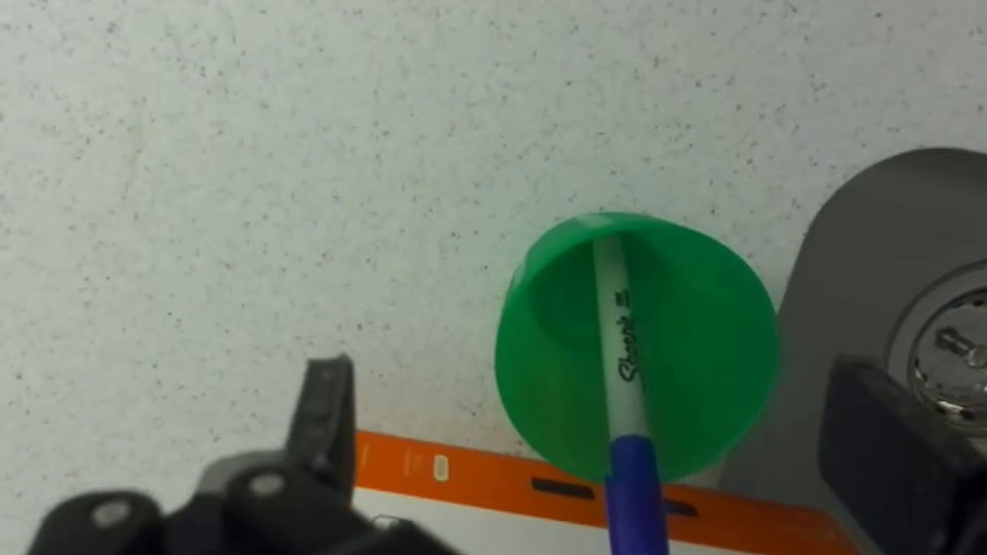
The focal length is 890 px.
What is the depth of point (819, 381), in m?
0.332
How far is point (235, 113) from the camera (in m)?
0.314
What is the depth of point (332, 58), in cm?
30.7
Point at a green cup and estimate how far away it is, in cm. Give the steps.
Location: (712, 327)
Endpoints: (495, 347), (779, 347)
Apparent span = 779 - 495 = 284 px
Real span ≈ 7.7 cm
Distance from the camera = focal length · real span / apparent span = 890 · 7.7 / 284 = 24.1 cm
